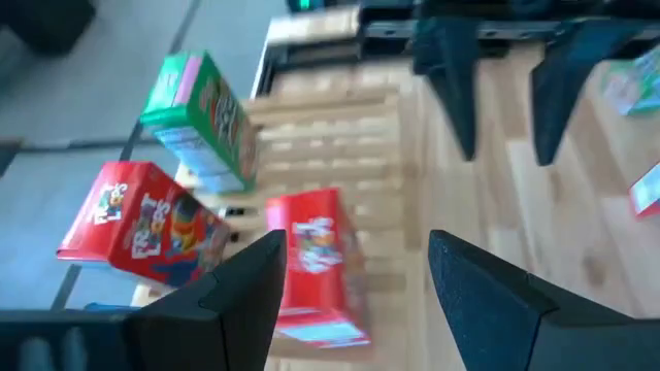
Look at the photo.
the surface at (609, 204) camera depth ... 42.4 centimeters
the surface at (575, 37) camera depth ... 17.7 centimeters
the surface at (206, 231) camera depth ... 28.6 centimeters
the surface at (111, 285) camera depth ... 154.6 centimeters
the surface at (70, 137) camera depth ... 218.0 centimeters
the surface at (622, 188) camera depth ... 43.1 centimeters
